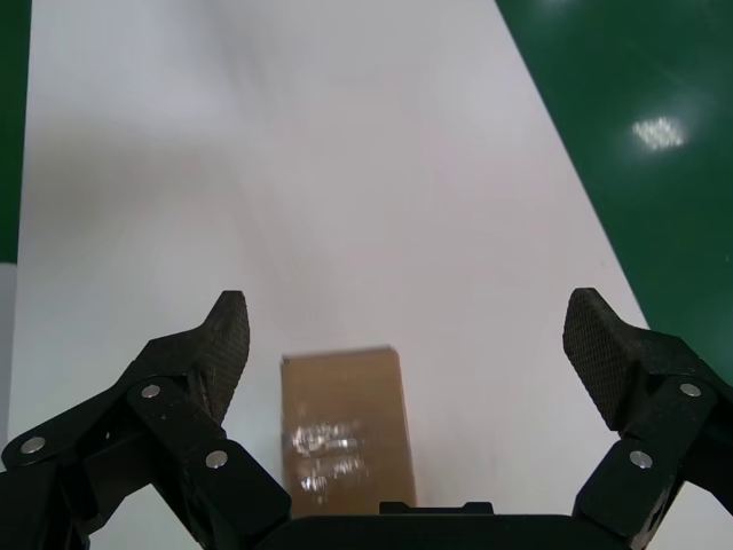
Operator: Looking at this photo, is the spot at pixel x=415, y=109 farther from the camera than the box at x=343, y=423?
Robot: Yes.
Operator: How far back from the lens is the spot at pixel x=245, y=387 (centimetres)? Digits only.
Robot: 45.7
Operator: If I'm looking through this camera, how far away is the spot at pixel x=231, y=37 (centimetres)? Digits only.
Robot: 58.4
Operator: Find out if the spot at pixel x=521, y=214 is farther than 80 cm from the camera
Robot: No.
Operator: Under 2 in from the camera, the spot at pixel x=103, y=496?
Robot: No.
